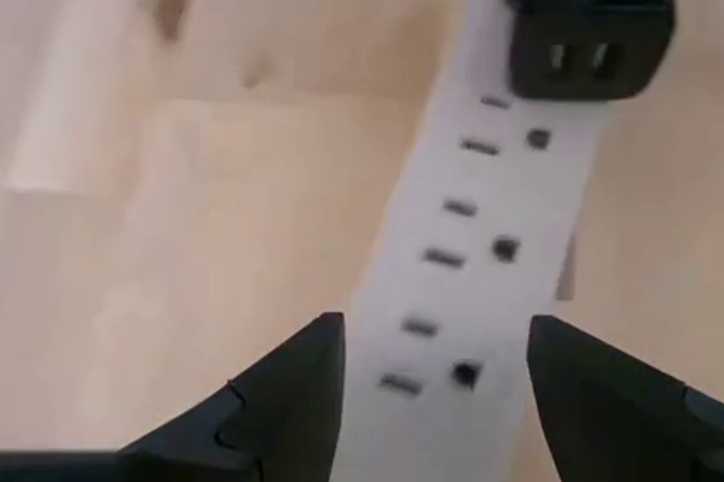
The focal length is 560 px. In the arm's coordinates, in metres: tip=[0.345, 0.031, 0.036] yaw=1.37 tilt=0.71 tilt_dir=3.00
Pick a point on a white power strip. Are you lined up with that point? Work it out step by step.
White power strip: at (482, 259)
Going straight down, the gripper lands at: (441, 366)
Error right in the image ≈ 0.012 m
Error up in the image ≈ 0.027 m
Image right, in the arm's axes = (cos(yaw), sin(yaw)) = (cos(1.37), sin(1.37)) = (0.199, 0.980)
Image up, in the arm's axes = (-sin(yaw), cos(yaw)) = (-0.980, 0.199)
Move = error right × image right + error up × image up = 0.012 × (0.199, 0.980) + 0.027 × (-0.980, 0.199) = (-0.024, 0.017) m
Goal = tip + move = (0.345, 0.031) + (-0.024, 0.017) = (0.321, 0.048) m
Length of the move = √((-0.024)² + 0.017²) = 0.029 m
Lined up (within 0.02 m)? 0.029 ≥ 0.02, so no
